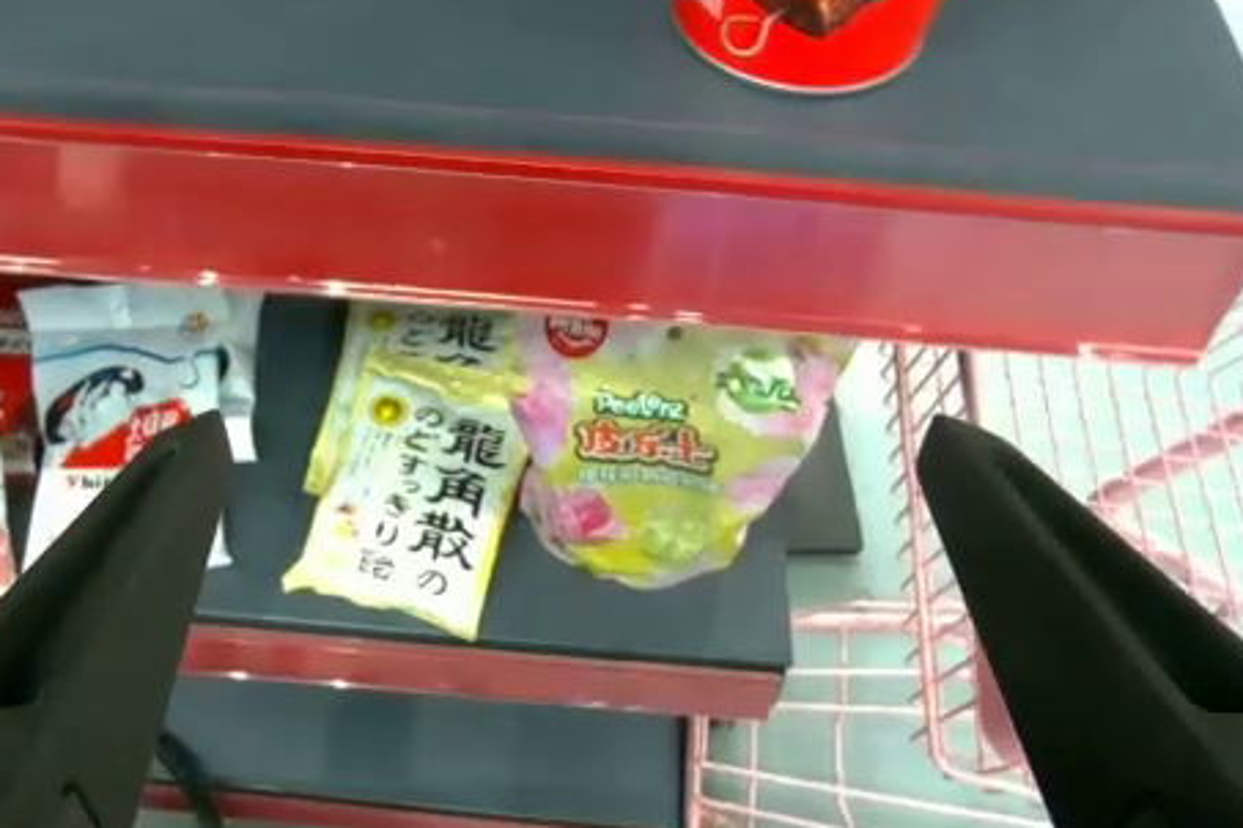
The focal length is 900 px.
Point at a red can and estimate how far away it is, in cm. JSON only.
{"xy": [813, 37], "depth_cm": 21.1}
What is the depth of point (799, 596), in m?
1.147
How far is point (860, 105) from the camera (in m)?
0.222
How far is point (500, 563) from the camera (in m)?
0.615
